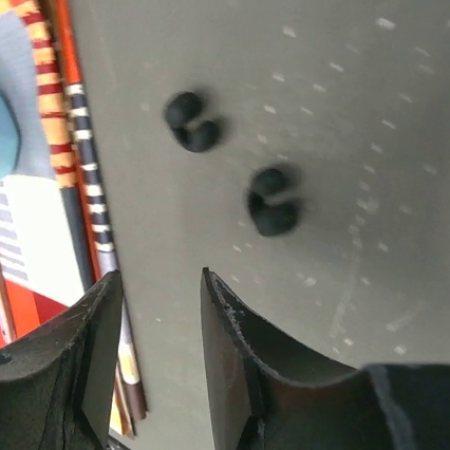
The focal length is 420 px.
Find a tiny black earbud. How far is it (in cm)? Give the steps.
Location: (276, 220)
Edges: (266, 168), (277, 235)
Span in the image = √((277 - 266)² + (235 - 168)²) = 68 px
Physical span ≈ 2.6 cm
Distance from the camera = focal length · physical span / span in the image = 420 · 2.6 / 68 = 16.1 cm
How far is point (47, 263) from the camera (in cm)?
30.6
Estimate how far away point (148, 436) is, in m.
0.292
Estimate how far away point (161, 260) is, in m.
0.224
